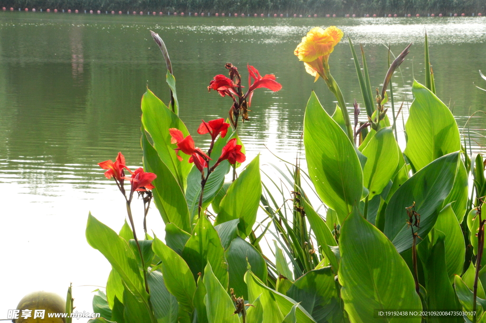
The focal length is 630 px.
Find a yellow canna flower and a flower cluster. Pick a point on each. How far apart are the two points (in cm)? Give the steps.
Yellow canna flower: pixel (318, 48), depth ≈ 173.0 cm
Flower cluster: pixel (199, 154), depth ≈ 169.0 cm
Gap in the image plane ≈ 43.5 cm
Depth gap = 173.0 - 169.0 = 4.0 cm
Straight-line distance = sqrt(gap in the image plane^2 + depth gap^2) = sqrt(43.5^2 + 4.0^2) = 43.7 cm
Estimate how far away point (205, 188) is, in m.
1.967
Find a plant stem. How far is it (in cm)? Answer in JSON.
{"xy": [137, 240], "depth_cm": 165.5}
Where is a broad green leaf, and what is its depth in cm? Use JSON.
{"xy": [331, 161], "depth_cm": 164.3}
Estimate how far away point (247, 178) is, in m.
1.817
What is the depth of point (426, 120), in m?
1.786
